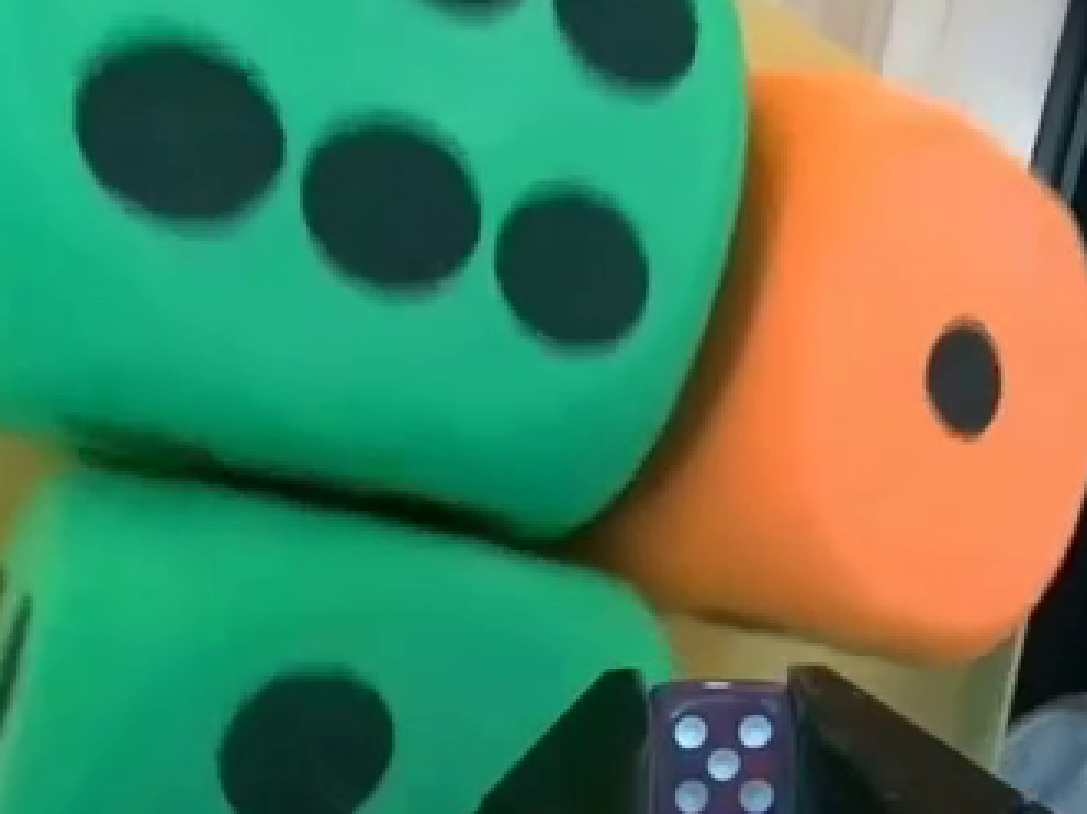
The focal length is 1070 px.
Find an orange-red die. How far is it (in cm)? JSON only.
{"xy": [881, 380], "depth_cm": 14.5}
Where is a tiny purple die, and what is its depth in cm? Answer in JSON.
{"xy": [723, 759], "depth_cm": 9.5}
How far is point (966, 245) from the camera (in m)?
0.15
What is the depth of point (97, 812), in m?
0.10
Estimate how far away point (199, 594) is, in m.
0.10
